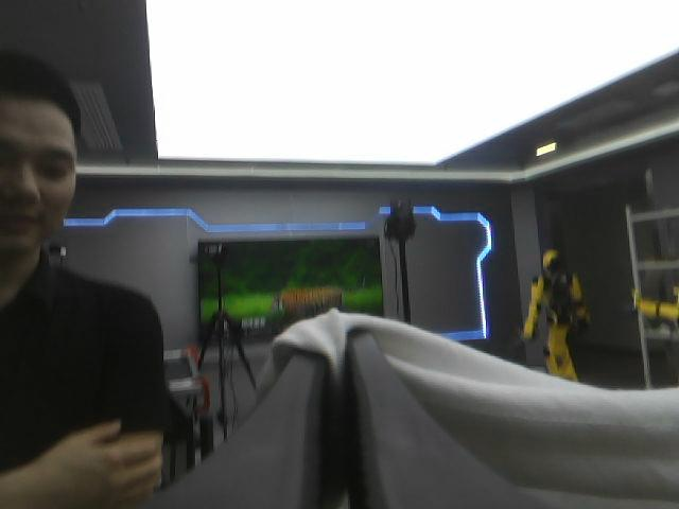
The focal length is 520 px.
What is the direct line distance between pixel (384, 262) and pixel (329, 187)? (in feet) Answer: 3.0
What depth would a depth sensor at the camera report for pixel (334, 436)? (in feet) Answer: 0.3
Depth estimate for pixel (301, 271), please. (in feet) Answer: 15.6
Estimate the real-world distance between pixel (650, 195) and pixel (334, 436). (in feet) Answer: 17.5
